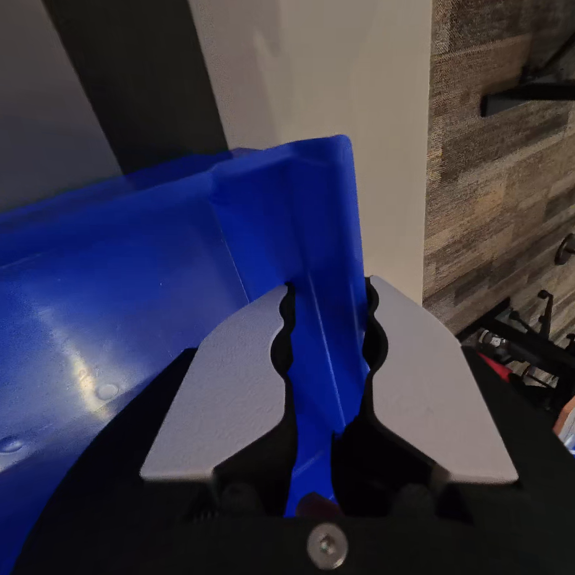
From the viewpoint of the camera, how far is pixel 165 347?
0.629 feet

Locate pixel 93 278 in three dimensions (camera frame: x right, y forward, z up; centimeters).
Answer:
(-8.5, 16.5, 0.3)

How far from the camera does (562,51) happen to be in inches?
49.31

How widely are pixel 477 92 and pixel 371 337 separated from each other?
5.169 ft

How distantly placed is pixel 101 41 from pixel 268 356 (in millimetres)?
132

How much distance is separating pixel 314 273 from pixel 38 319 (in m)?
0.124

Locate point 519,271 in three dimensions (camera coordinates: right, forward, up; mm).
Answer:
(1542, 2076, 101)

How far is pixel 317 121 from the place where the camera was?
0.620ft

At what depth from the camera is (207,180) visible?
0.289 ft

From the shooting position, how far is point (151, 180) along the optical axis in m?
0.102

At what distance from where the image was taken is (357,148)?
0.682 ft

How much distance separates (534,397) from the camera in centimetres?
200.3

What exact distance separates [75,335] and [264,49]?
0.515ft

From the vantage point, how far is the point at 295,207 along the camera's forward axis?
11.8cm

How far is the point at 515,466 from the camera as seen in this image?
0.057 meters

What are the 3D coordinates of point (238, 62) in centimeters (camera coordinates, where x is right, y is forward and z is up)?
(-2.0, 16.1, 9.9)
